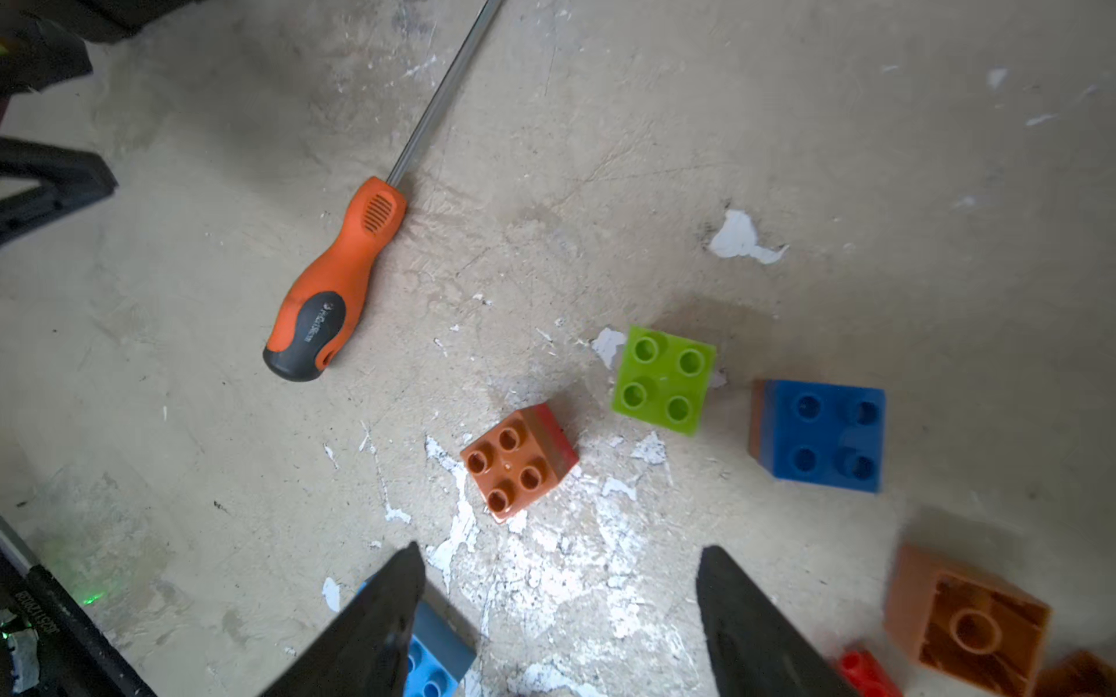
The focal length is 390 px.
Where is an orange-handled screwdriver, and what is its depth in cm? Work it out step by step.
Position in the image: (323, 303)
Endpoints: (281, 376), (463, 74)
Size in pixels = √((463 − 281)² + (376 − 74)²) = 353 px
Actual size ≈ 17.9 cm
Depth = focal length × actual size / size in pixels = 390 × 17.9 / 353 = 19.8 cm
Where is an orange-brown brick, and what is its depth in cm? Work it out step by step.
Position in the image: (521, 458)
Endpoints: (497, 425), (542, 495)
Size in pixels = √((542 − 497)² + (495 − 425)²) = 83 px
Actual size ≈ 3.1 cm
Depth = focal length × actual size / size in pixels = 390 × 3.1 / 83 = 14.6 cm
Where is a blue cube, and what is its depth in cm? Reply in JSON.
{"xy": [815, 439], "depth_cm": 13.1}
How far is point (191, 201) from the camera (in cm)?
26.3
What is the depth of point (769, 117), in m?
0.18
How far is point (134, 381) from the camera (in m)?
0.27
